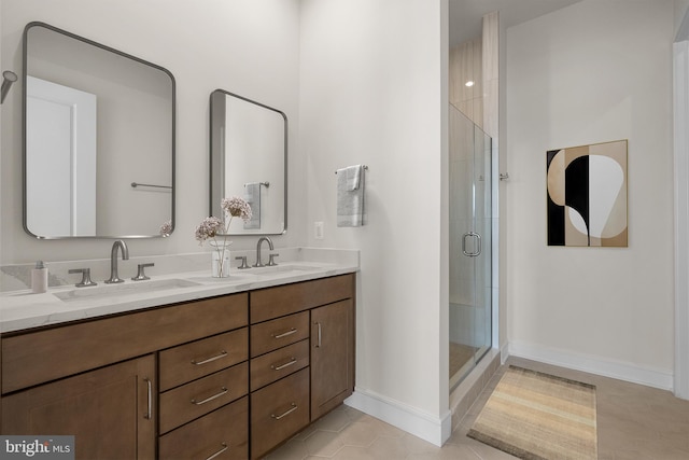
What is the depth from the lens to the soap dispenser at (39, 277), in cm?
125.1
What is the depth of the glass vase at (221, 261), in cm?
168.1
